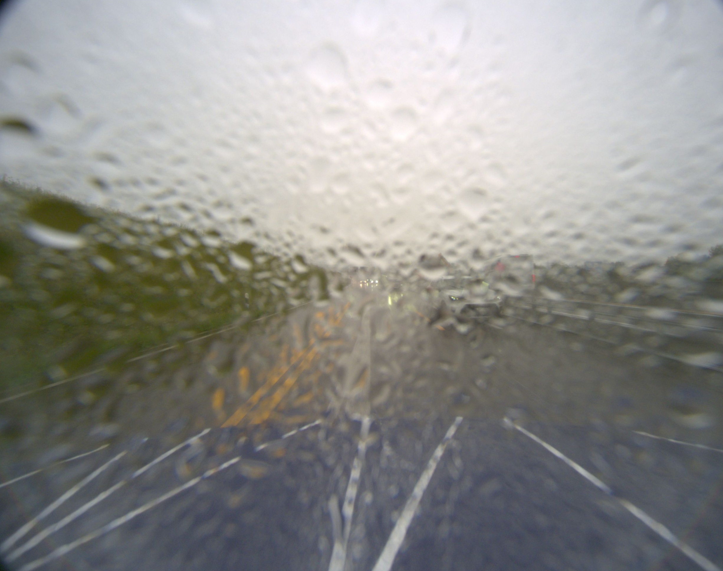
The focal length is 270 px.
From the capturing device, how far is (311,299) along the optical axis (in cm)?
2320

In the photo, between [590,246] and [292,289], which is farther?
[292,289]

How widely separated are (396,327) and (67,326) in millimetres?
9899

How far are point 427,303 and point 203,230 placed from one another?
2631 cm

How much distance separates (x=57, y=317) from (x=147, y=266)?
6.46 meters

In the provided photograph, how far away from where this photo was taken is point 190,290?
15.1 m

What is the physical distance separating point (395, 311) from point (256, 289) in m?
13.9

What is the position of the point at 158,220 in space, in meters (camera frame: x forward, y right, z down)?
(22.50, -16.54, -5.30)

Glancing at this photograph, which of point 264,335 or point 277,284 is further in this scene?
point 277,284

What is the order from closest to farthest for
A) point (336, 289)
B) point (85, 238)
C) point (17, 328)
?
1. point (17, 328)
2. point (85, 238)
3. point (336, 289)

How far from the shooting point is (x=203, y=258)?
2139 centimetres

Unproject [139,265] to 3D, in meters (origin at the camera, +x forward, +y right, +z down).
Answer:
(14.11, -11.31, -1.02)

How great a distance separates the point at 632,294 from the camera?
12.6 meters

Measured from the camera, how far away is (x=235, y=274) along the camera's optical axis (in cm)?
2297

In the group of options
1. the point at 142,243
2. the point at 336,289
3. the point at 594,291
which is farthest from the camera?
the point at 336,289

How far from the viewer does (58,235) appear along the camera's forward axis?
40.0 ft

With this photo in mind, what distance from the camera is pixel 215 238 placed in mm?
31280

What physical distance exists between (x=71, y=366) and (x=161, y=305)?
6946 mm

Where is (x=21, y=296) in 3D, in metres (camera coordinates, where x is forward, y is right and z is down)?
(8.29, -10.04, 0.31)

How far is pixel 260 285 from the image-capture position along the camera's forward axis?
2444 centimetres

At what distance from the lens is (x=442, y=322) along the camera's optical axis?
32.5 feet

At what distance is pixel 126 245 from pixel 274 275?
16114 millimetres

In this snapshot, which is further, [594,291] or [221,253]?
[221,253]
